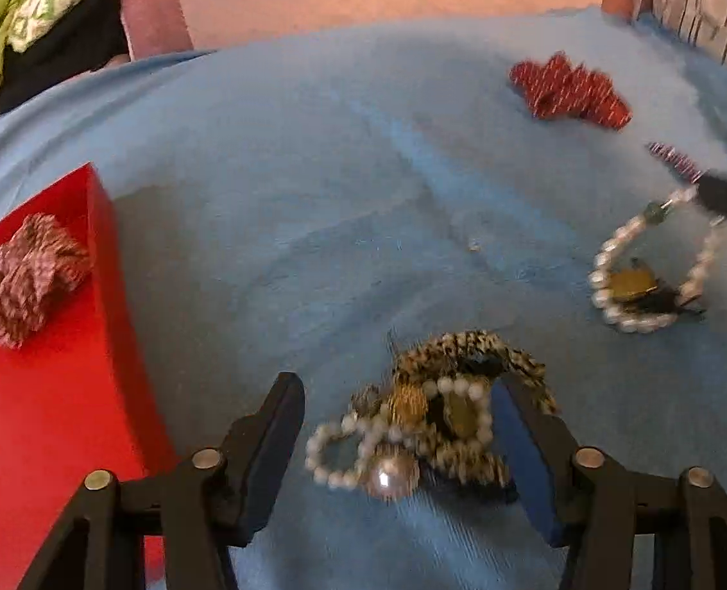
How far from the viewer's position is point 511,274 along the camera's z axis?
6.93 inches

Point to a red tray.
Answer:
[11,426]

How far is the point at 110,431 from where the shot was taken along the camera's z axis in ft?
0.460

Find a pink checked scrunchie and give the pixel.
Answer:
(25,276)

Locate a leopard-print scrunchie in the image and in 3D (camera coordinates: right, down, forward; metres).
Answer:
[468, 364], at (0.037, 0.025, 0.134)

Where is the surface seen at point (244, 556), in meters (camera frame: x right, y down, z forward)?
(-0.044, 0.093, 0.113)

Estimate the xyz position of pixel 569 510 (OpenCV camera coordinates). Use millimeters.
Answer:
(39, 42, 60)

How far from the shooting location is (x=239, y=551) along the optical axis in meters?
0.115

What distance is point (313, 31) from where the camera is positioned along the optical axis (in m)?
0.392

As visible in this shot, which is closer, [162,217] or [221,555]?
[221,555]

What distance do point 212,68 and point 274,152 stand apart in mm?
207

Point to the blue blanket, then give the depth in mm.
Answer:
(272,208), 211 mm

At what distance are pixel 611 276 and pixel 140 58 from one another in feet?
1.914

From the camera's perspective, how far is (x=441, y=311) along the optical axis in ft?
0.550

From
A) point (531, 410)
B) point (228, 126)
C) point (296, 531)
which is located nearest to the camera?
point (531, 410)

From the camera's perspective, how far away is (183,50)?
1.298 ft

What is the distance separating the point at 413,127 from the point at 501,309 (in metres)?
0.146

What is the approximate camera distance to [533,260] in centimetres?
18.0

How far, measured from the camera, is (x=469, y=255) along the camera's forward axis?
184 millimetres

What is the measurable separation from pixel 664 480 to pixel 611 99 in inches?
11.11

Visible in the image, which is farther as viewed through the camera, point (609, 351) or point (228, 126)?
point (228, 126)
